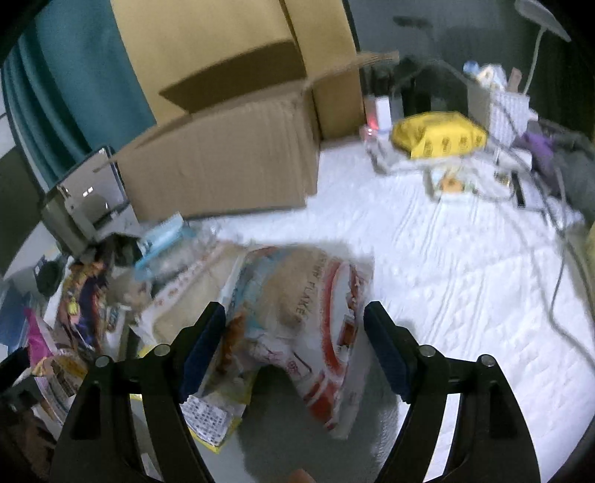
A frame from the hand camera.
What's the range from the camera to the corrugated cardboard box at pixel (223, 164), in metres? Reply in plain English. The distance between the lens and the corrugated cardboard box at pixel (223, 164) is 0.228 m.
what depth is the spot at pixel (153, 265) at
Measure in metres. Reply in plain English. The range from the camera to the spot at pixel (153, 265) is 0.179 m.
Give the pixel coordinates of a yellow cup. I don't see a yellow cup.
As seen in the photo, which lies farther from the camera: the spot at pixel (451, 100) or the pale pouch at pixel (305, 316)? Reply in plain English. Out of the spot at pixel (451, 100) and the pale pouch at pixel (305, 316), the one further from the camera is the spot at pixel (451, 100).
